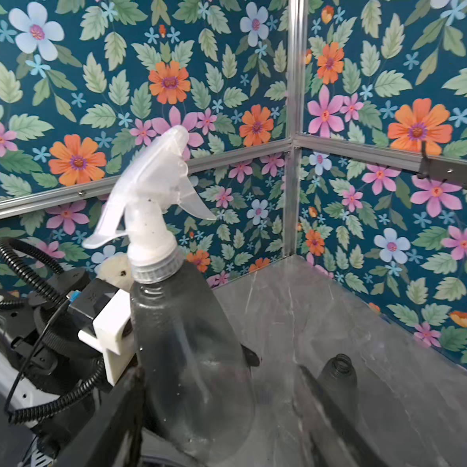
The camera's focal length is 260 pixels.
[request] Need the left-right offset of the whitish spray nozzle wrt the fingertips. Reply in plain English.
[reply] 0.031 m left, approximately.
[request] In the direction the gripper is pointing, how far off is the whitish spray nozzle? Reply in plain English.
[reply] About 0.075 m along the axis.
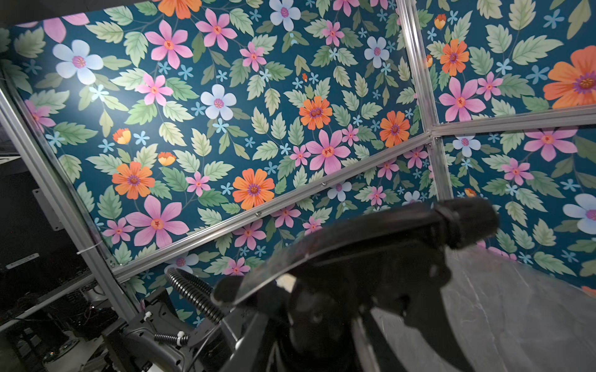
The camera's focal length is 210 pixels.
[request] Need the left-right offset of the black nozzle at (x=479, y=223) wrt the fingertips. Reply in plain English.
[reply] 0.069 m right, approximately.
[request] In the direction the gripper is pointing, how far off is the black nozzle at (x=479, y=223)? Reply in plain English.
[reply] About 0.007 m along the axis.
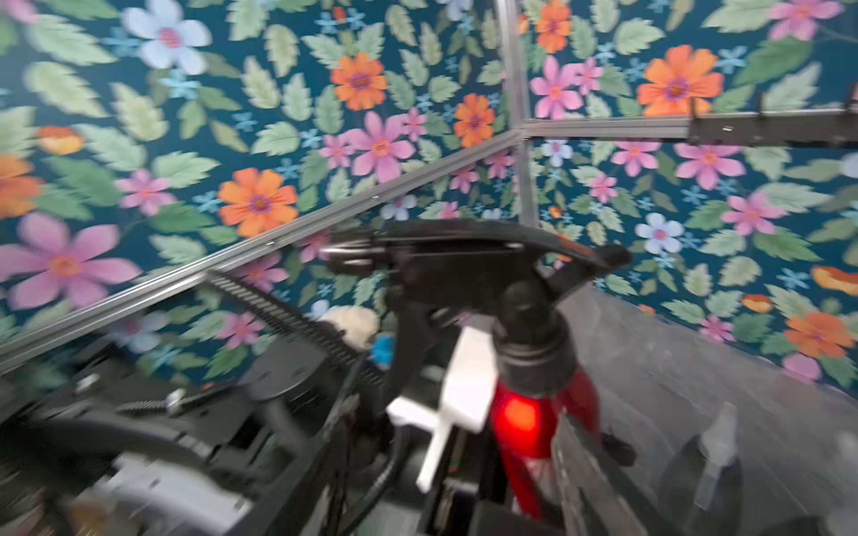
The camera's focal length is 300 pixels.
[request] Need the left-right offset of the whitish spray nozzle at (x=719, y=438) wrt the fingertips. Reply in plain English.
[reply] 0.279 m right, approximately.
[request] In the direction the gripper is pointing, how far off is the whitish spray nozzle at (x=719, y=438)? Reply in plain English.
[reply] About 0.139 m along the axis.
